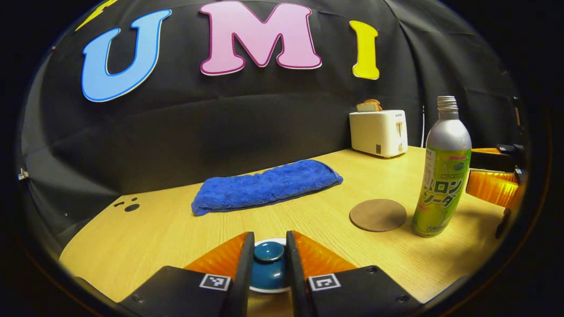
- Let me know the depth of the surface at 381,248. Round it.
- 15 centimetres
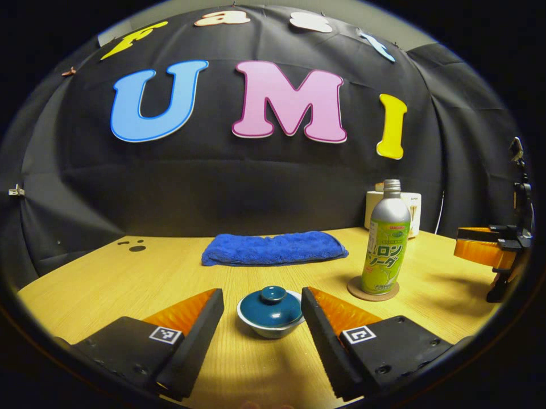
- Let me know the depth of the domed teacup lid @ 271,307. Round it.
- 14 centimetres
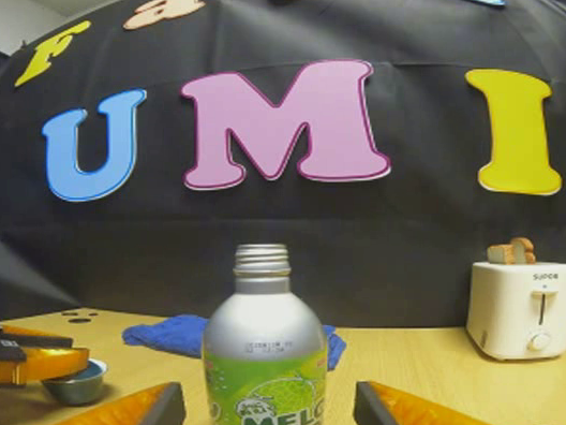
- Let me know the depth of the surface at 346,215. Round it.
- 60 centimetres
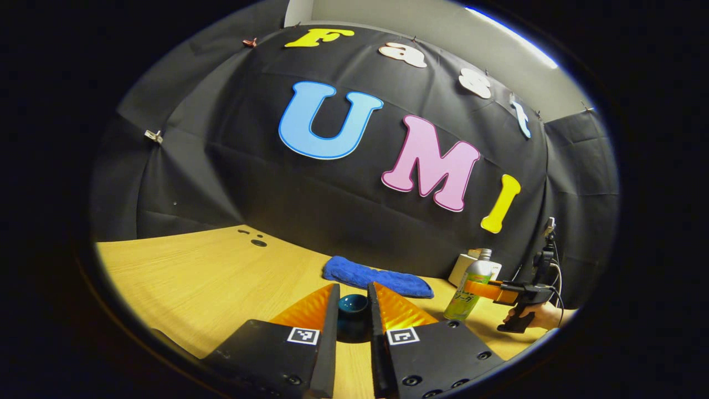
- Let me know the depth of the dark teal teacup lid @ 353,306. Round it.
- 11 centimetres
